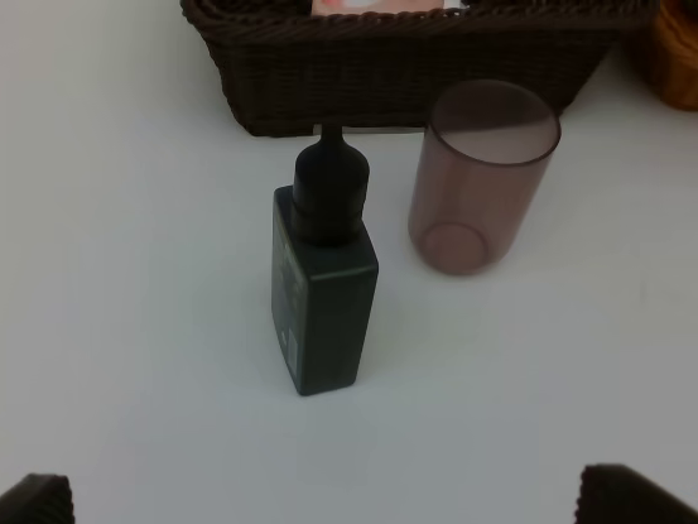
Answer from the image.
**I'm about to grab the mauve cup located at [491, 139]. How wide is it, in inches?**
2.5 inches

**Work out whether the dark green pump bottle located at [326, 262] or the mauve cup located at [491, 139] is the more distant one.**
the mauve cup

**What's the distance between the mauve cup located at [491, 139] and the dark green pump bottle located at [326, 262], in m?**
0.138 metres

